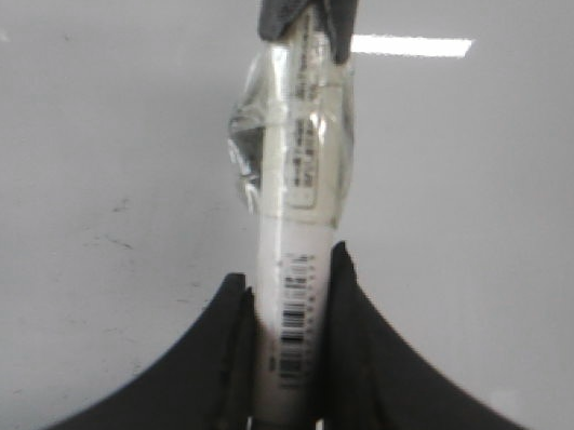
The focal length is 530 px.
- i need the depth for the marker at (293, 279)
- Estimated at 107 mm.
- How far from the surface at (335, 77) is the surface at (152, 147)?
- Estimated: 103 mm.
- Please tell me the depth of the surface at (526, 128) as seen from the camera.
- I'd estimate 196 mm.
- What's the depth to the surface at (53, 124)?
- Maybe 184 mm.
